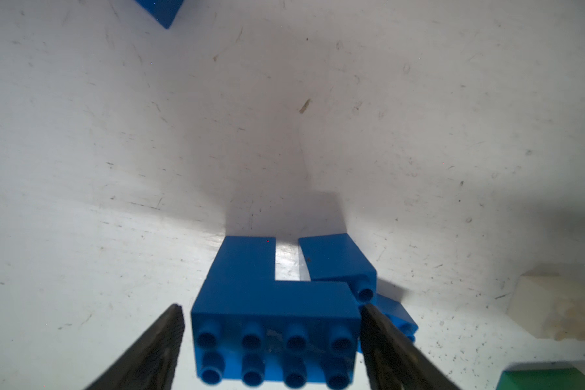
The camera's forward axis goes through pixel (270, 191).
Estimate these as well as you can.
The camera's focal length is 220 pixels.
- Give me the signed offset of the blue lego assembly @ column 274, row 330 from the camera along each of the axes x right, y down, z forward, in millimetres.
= (2, 48, 79)
